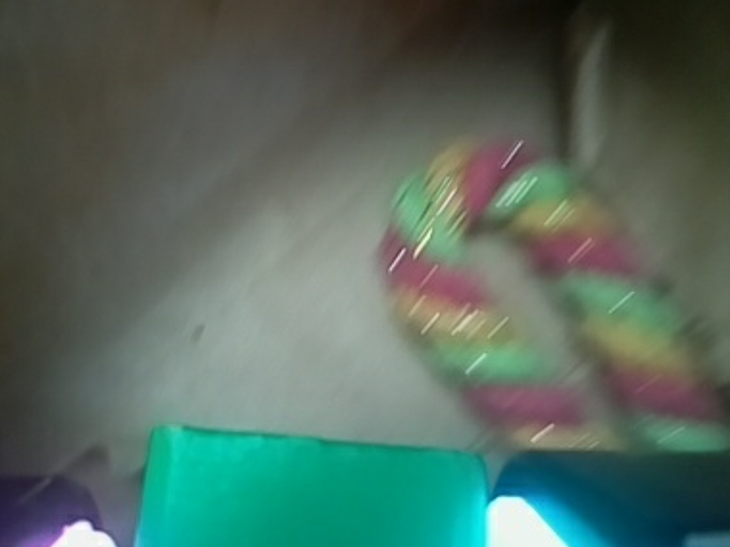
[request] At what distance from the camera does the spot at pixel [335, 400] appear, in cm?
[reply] 14.3 centimetres.
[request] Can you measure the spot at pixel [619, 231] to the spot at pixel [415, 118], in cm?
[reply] 5.3 centimetres.
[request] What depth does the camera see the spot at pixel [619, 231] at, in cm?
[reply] 14.3 centimetres.
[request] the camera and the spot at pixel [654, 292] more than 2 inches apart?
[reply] Yes.
